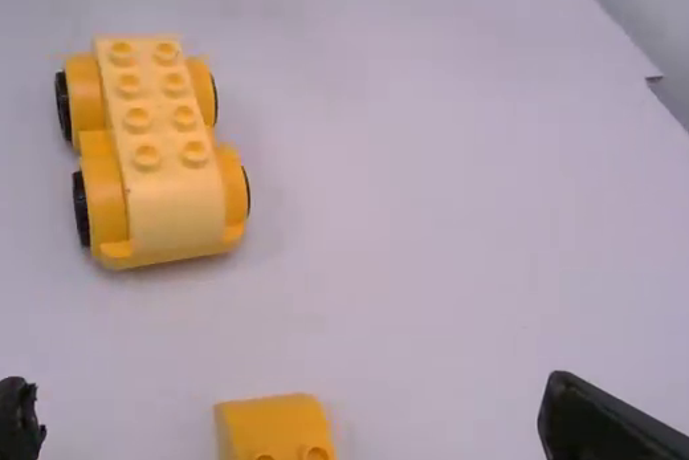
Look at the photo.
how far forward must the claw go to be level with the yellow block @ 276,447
3.7 centimetres

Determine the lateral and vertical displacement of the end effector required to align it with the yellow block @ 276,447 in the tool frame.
left 0.4 centimetres, then down 5.5 centimetres

